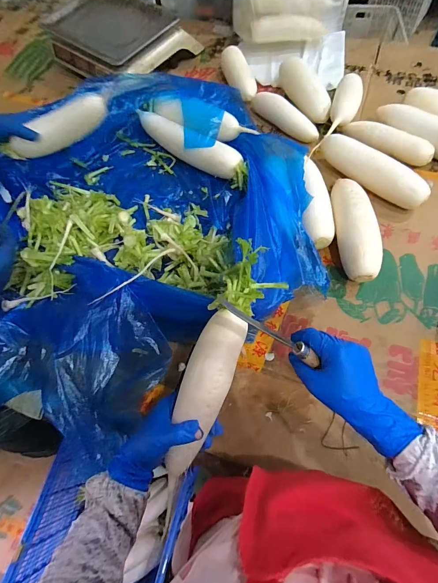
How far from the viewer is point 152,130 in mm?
718

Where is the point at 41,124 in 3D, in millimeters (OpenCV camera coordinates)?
(-312, -293, 563)

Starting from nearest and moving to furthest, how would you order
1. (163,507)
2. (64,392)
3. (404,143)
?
(64,392) < (404,143) < (163,507)

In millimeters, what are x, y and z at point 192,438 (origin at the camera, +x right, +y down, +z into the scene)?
(-30, 176, 370)

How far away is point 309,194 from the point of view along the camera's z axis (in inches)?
22.52

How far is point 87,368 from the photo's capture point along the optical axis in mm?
508

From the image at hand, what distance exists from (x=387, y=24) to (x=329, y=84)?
176.5cm

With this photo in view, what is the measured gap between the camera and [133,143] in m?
0.77

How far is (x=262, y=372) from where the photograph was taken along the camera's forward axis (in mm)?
520

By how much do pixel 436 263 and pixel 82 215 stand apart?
2.293ft

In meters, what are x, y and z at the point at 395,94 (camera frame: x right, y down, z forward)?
(0.463, -0.515, 0.792)

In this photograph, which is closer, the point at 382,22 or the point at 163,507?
the point at 163,507

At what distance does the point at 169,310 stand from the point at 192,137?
397 mm

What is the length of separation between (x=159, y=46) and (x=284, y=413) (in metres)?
0.95

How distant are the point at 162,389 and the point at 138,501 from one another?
16.7cm

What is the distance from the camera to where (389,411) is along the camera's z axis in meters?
0.32

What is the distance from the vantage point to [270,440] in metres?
0.48

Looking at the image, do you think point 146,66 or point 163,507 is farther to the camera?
point 163,507

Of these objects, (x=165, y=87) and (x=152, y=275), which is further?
(x=165, y=87)

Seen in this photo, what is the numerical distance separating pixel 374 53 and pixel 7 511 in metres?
1.96

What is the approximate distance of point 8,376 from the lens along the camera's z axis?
0.54m

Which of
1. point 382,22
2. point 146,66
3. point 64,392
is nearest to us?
point 64,392

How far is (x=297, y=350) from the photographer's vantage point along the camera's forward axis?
35.5cm
